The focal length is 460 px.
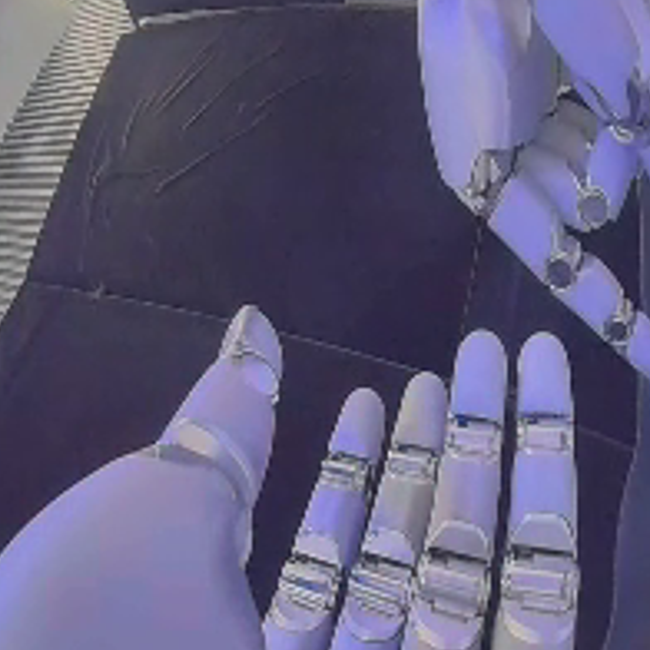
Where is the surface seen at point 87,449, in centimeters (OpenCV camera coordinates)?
(-43.4, 17.1, 72.9)

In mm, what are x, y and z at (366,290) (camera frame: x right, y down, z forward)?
(71, -48, 784)

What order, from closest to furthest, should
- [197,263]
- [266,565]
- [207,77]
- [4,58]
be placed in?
[266,565] → [197,263] → [207,77] → [4,58]

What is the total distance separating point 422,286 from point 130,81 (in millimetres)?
922

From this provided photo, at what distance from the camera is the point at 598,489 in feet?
2.04

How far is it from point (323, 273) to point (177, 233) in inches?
12.42

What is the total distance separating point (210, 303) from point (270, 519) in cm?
33.9

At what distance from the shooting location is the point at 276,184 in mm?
899

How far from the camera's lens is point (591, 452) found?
64.2 centimetres

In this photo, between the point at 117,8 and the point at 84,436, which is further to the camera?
the point at 117,8

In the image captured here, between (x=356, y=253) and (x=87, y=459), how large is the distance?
57.2cm

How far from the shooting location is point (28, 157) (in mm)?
1224

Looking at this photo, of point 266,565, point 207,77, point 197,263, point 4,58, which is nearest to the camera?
point 266,565

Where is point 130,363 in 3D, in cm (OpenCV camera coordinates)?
(-36.1, 4.8, 79.0)

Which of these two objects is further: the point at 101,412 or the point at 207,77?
the point at 207,77

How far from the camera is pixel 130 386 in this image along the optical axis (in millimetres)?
771

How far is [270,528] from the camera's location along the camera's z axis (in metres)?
0.65

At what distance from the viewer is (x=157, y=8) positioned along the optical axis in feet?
4.06

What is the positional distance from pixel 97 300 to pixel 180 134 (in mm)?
375

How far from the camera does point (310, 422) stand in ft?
2.34

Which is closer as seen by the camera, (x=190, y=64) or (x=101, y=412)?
(x=101, y=412)

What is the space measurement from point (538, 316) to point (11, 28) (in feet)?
6.73

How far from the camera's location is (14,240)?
1.08m
